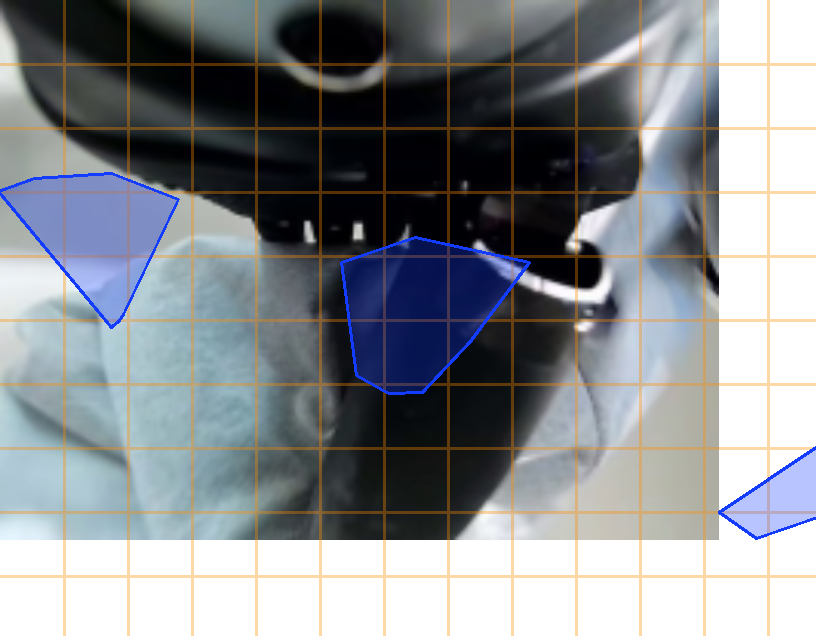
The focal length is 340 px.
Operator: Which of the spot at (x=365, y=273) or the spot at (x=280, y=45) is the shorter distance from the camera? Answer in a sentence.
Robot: The spot at (x=365, y=273) and the spot at (x=280, y=45) differ in depth, and the closer of them is the spot at (x=280, y=45).
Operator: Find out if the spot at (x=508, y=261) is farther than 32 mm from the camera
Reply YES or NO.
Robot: YES
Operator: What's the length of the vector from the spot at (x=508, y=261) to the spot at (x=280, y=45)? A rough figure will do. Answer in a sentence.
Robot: A string stretched from the spot at (x=508, y=261) to the spot at (x=280, y=45) would measure 54 mm.
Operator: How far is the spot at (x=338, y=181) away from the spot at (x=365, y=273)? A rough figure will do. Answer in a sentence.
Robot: The distance separating the spot at (x=338, y=181) and the spot at (x=365, y=273) is roughly 48 mm.
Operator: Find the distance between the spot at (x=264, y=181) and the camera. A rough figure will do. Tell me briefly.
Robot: The spot at (x=264, y=181) sits 68 mm from the camera.
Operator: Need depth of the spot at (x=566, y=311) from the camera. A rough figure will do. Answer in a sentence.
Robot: From the lens, the spot at (x=566, y=311) is about 68 mm away.
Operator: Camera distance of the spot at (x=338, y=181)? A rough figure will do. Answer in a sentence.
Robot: From the lens, the spot at (x=338, y=181) is about 68 mm away.
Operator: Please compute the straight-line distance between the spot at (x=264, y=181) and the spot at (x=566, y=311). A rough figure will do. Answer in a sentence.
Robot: The distance from the spot at (x=264, y=181) to the spot at (x=566, y=311) is 65 mm.
